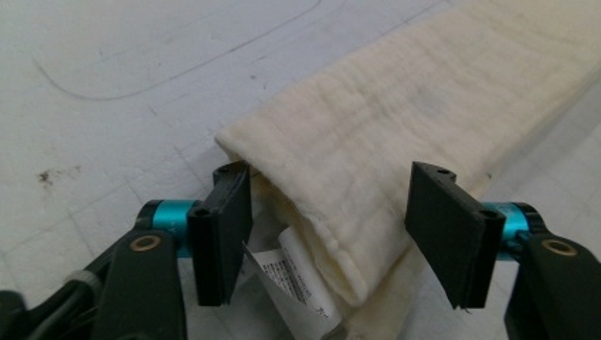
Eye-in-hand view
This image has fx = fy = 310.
**Estimate, in the real 3D scene, the distance from the spot at (119,211) to the white care label at (295,279).**
6.3 cm

**The spot at (571,126) to the spot at (312,282), how far?**
15.0 cm

**Estimate depth: the white care label at (295,279).**
9.6 cm

**For this image, determine the depth of the spot at (312,282).**
9.4 cm

